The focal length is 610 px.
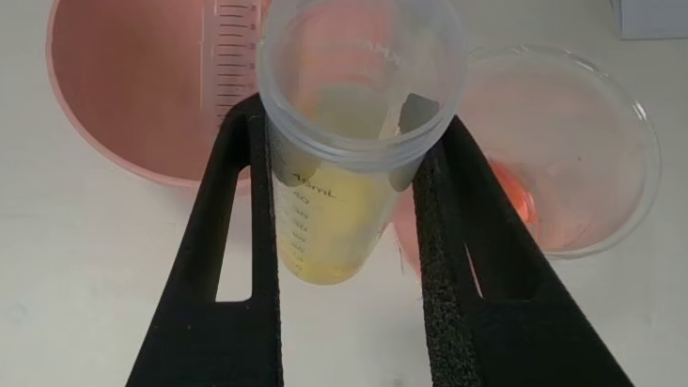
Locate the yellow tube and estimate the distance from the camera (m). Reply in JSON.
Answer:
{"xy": [343, 159], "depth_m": 0.099}

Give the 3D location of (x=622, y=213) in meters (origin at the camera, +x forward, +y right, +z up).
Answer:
(0.218, 0.095, -0.006)

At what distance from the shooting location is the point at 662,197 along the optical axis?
0.326 m

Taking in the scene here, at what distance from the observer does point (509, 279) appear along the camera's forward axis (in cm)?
9.1

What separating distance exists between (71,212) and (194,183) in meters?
0.105

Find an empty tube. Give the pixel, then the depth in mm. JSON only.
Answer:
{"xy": [231, 32], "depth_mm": 279}

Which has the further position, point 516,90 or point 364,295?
point 364,295

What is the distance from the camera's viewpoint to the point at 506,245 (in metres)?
0.092

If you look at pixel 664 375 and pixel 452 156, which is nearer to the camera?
pixel 452 156

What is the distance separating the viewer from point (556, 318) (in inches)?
3.11

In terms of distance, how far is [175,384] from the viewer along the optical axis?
71 millimetres

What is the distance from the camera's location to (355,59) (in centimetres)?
11.3

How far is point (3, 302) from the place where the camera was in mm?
286

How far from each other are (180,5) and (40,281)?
15.7 cm

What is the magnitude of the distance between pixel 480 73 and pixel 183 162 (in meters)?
0.149

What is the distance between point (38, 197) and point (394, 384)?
0.199 m

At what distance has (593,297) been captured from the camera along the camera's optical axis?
30.8cm

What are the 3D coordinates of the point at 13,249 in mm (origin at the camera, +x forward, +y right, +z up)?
(293, -166, -28)
